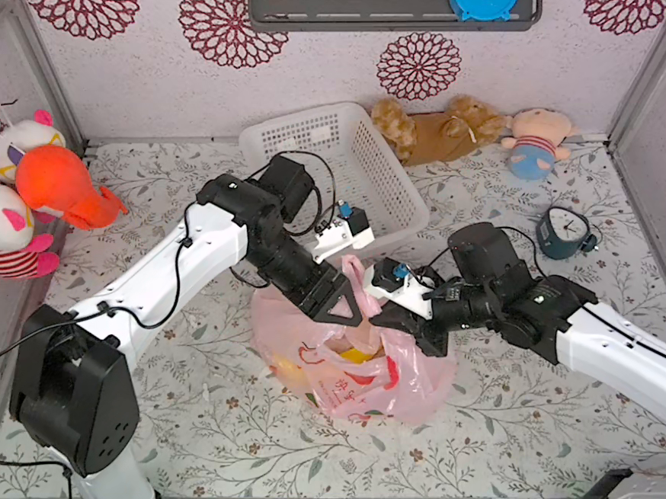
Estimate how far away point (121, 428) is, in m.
0.484
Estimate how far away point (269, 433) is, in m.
0.848
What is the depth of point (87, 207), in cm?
94.3
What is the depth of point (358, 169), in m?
1.168
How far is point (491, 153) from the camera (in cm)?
121.4
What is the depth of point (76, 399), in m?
0.448
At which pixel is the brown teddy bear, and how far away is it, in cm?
(457, 132), 109.1 cm
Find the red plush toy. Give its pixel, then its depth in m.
(61, 180), 0.894 m
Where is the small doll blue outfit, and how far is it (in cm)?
(536, 142), 114.2 cm
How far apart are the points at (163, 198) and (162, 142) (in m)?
0.166
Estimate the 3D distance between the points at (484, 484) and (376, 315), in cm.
30.6
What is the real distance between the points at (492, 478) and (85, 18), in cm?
102.8
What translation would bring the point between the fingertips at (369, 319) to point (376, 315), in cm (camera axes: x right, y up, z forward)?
0.7, 1.1, -2.1
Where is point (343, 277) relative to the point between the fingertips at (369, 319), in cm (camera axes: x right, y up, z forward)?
-3.8, 6.8, -7.5
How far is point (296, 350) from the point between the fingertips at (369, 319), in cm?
11.1
